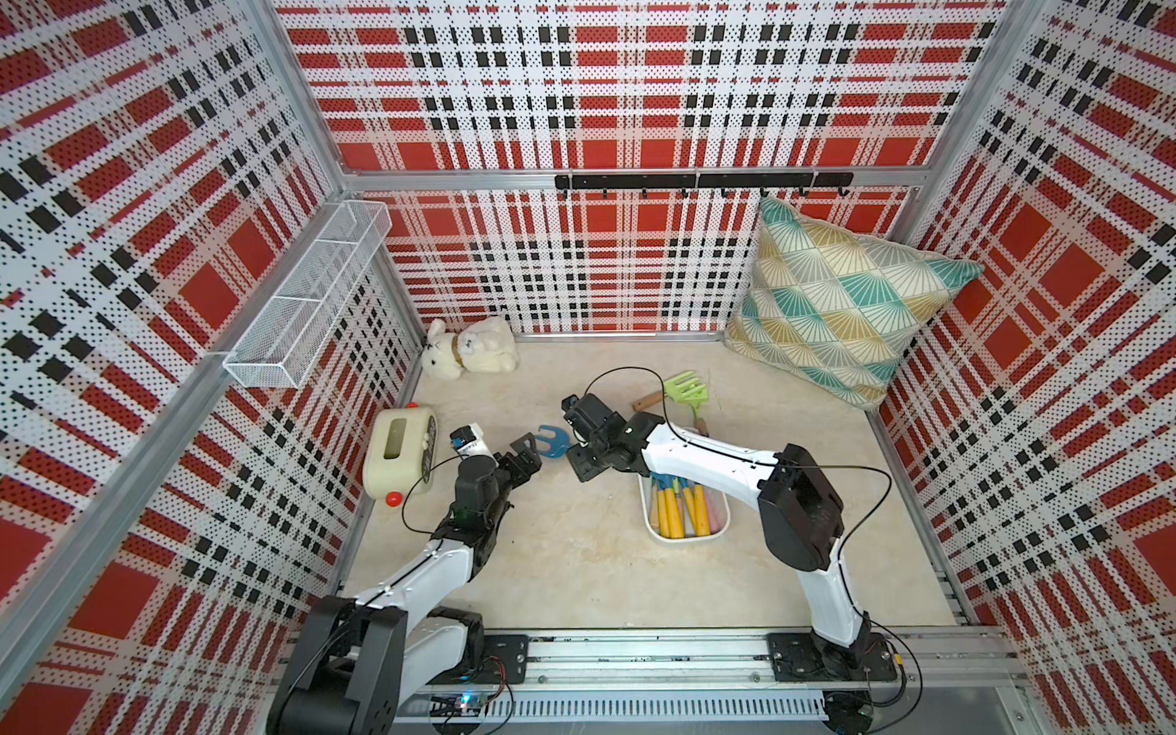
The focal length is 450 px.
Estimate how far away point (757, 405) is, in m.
1.095
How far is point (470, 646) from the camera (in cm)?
65.7
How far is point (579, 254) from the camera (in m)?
1.095
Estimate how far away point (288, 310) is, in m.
0.734
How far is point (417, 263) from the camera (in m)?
1.105
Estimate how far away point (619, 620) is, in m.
0.796
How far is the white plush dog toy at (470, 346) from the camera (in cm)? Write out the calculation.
Endpoints: (469, 321), (470, 372)
Real size ≈ 12.6 cm
Size in the image = √((470 - 469)² + (372 - 321)²) = 51 px
Depth = focal length · real size / size in the image = 450 · 12.6 / 51 = 111.2 cm
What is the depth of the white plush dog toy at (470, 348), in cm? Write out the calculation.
Endpoints: (421, 349), (518, 346)
Real size ≈ 23.3 cm
Size in the image = √((518 - 421)² + (349 - 346)²) = 97 px
Depth = focal length · real size / size in the image = 450 · 23.3 / 97 = 108.1 cm
